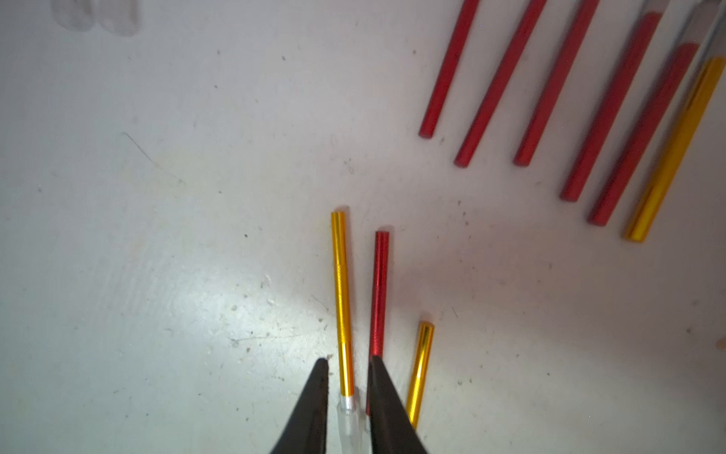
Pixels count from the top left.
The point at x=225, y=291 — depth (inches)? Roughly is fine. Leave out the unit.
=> 6
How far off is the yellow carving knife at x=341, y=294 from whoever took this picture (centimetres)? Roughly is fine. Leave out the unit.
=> 14
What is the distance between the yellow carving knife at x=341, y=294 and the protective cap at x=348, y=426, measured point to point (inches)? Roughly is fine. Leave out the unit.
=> 3
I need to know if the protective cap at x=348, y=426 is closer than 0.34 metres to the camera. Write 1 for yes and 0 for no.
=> 1
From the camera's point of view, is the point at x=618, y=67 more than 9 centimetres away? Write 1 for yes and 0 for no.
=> 1
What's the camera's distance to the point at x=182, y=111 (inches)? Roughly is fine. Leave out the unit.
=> 6
